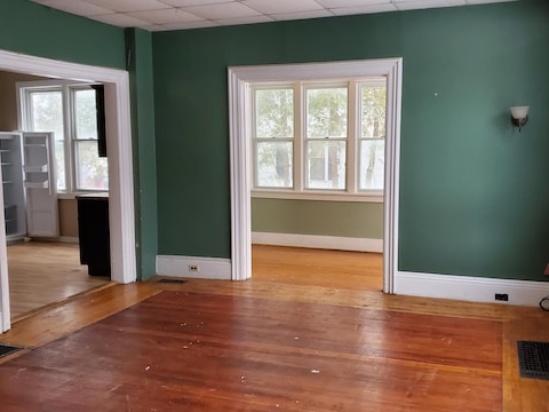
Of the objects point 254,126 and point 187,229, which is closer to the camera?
point 187,229

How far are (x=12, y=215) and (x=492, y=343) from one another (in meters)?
6.94

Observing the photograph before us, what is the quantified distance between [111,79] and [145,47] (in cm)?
57

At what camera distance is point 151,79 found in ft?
18.7

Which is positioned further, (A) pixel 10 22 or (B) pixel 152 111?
(B) pixel 152 111

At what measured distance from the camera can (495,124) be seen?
4.60 metres

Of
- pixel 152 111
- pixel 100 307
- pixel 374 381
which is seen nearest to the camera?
pixel 374 381

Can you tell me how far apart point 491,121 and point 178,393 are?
331 cm

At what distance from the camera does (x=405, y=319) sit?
4.34m

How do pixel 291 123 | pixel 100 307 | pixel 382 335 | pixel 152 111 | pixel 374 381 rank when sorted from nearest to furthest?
1. pixel 374 381
2. pixel 382 335
3. pixel 100 307
4. pixel 152 111
5. pixel 291 123

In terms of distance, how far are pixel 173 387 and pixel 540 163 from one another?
11.1 ft

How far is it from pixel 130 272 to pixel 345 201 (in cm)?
290

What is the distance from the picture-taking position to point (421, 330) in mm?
4102

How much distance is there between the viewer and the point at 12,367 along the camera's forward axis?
11.6 ft

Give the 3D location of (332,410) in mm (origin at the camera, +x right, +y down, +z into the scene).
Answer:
(307, 1084, 2914)

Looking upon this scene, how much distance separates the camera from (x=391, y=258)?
5029 millimetres

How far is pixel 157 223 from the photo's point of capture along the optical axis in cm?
589

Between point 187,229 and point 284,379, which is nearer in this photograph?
point 284,379

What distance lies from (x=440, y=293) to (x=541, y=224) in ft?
3.42

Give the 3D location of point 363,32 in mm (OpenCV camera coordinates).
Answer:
(800, -1562, 4934)

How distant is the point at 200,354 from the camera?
3720 mm

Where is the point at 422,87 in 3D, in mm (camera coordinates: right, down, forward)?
(1303, -1041, 4794)

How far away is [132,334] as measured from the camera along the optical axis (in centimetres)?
413
